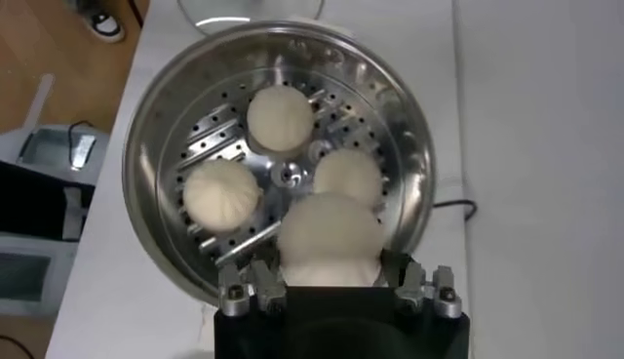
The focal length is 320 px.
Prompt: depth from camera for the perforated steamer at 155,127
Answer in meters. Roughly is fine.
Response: 0.33 meters.

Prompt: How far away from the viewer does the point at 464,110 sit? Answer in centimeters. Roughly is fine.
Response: 59 centimeters.

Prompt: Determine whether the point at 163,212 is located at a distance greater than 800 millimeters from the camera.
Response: No.

